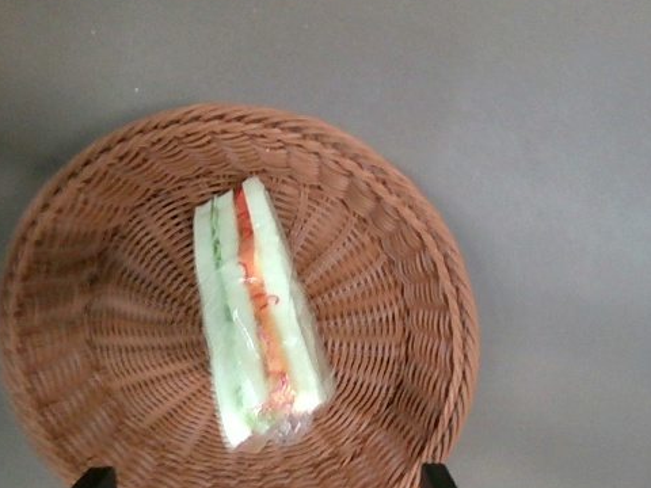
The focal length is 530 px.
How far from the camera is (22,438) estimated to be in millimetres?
388

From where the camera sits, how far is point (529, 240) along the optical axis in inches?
13.77

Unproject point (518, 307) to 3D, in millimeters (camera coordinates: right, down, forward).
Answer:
(134, 44, 358)

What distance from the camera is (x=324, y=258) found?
0.339m

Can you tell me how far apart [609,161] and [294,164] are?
205mm

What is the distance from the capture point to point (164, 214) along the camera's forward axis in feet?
1.124

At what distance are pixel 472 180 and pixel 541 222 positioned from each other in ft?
0.182

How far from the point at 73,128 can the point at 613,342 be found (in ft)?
1.290

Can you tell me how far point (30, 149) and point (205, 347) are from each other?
0.172 metres

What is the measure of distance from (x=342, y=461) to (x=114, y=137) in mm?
254

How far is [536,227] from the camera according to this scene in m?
0.348

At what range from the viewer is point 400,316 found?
35.0 centimetres

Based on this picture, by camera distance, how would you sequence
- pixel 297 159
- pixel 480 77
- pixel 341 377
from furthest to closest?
pixel 341 377, pixel 480 77, pixel 297 159

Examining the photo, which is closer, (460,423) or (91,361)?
(460,423)

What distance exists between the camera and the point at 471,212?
348 mm

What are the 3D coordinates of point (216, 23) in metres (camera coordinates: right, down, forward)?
(-0.067, -0.136, 0.334)

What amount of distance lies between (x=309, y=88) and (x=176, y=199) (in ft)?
0.362

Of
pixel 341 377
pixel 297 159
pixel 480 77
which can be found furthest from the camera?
pixel 341 377

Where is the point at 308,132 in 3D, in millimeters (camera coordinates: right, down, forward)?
(-9, -60, 289)

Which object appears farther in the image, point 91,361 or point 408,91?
point 91,361

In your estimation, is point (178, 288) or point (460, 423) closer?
point (460, 423)

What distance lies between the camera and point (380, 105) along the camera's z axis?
338mm

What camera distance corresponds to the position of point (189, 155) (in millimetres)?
314
